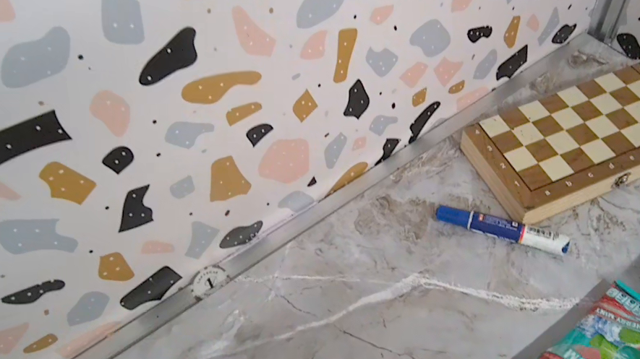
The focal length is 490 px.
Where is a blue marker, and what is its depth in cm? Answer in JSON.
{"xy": [475, 221], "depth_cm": 48.4}
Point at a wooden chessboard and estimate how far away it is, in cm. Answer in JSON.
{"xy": [562, 149], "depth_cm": 50.9}
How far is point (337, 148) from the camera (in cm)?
51.9
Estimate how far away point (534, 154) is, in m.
0.507
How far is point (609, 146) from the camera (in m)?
0.509
